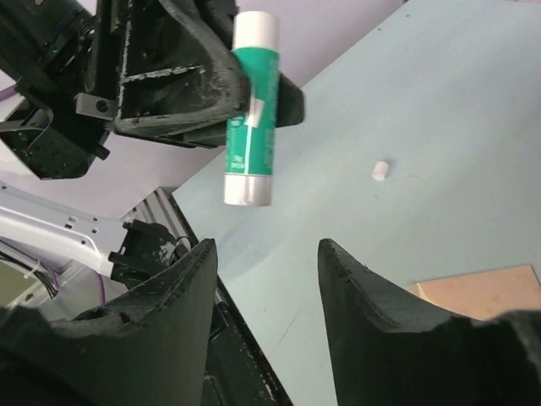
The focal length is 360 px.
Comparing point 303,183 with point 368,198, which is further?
point 303,183

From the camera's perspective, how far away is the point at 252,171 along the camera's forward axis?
0.451ft

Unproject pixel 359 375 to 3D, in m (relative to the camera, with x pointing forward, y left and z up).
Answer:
(0.083, -0.021, -0.040)

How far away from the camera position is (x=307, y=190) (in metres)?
0.588

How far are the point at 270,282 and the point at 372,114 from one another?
34.0cm

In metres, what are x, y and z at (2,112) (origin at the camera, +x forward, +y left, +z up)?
(0.299, 0.224, 0.076)

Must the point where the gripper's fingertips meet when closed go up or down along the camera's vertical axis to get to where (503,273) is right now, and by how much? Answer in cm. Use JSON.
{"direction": "down", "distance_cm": 5.6}

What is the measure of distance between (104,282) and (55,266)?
17.2cm

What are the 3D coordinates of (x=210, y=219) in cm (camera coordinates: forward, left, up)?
(65.4, 10.9, -3.0)

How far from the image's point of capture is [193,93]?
150mm

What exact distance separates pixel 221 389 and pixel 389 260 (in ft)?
0.856

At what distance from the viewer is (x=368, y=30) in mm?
841

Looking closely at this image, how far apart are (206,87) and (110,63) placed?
0.255ft

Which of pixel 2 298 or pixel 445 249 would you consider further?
pixel 2 298

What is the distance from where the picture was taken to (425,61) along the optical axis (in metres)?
0.650

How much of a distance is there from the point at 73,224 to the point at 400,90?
0.551 metres

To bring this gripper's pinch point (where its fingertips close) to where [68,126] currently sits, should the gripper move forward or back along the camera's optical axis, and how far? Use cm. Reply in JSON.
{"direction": "forward", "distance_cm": 12.4}

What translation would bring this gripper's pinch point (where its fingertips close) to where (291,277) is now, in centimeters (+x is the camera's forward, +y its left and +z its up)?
(34.9, -3.0, -8.5)

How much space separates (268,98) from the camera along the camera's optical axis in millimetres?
136

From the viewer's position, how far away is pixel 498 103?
1.705ft

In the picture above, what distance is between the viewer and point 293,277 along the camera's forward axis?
0.496 metres

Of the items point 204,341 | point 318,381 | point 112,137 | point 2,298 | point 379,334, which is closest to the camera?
point 379,334

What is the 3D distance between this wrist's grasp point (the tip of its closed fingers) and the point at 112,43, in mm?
133

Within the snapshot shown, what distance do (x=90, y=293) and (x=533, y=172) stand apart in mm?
728

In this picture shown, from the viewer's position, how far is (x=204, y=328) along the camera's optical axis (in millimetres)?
118

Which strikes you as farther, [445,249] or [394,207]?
[394,207]

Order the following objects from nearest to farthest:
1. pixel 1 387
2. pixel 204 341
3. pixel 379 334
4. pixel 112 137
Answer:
1. pixel 1 387
2. pixel 379 334
3. pixel 204 341
4. pixel 112 137
